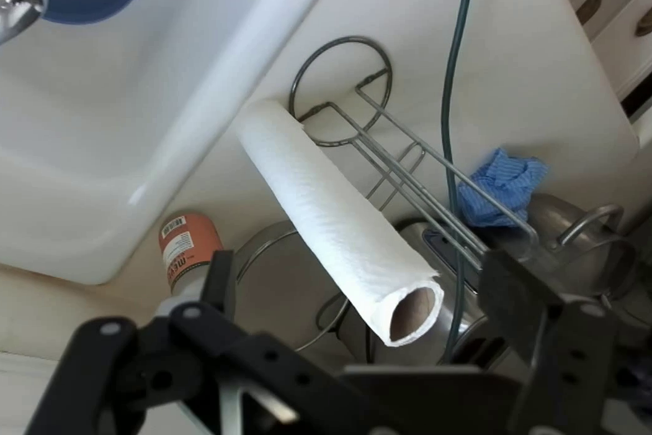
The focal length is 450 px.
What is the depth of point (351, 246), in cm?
33.2
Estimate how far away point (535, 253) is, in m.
0.66
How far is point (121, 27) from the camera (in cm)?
52.1
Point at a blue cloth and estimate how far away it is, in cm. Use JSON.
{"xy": [508, 176], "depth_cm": 63.9}
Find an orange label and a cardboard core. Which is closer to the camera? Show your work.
Orange label: at (188, 233), depth ≈ 48.3 cm
Cardboard core: at (414, 308), depth ≈ 33.0 cm
Compare the depths: 33.0 < 48.3
Closer to the camera: cardboard core
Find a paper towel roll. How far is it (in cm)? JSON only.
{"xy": [381, 272], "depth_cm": 31.1}
